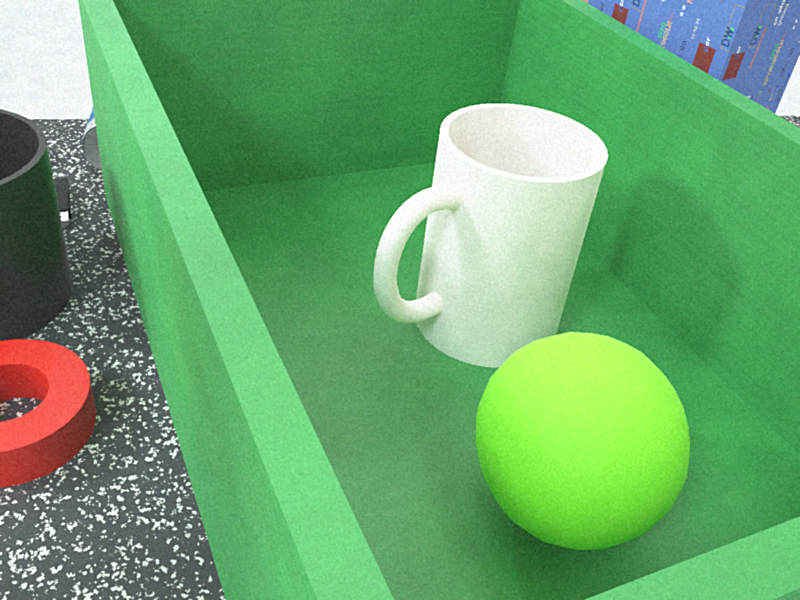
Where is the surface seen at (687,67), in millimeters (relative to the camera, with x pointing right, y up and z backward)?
(136, 110, -379)

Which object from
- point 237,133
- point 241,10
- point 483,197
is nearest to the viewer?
point 483,197

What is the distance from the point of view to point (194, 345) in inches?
9.06

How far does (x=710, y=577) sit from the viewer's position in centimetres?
15.5

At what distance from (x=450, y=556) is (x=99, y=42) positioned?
9.76 inches

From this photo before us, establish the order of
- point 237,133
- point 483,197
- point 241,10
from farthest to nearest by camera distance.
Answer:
point 237,133 → point 241,10 → point 483,197

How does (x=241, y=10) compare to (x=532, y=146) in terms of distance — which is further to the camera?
(x=241, y=10)

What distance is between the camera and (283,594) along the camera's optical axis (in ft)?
0.56

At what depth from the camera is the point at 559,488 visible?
0.26 m

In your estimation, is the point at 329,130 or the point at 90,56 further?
the point at 329,130

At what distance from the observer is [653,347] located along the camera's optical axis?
0.40 m

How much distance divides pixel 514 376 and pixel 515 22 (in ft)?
0.95

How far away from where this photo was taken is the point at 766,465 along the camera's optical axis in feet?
1.12

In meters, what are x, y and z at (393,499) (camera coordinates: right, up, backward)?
(-0.002, -0.076, -0.307)

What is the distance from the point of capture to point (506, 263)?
33.7 cm

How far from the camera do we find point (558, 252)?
33.9 centimetres

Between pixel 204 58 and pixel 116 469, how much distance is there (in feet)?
0.73

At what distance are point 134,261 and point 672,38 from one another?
0.29 m

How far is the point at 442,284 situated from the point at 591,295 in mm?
107

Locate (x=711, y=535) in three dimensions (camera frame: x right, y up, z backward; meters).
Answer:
(0.120, -0.091, -0.309)

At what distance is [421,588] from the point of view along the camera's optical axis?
278mm

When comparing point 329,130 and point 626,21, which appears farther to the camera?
point 329,130

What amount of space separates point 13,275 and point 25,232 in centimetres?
2.0
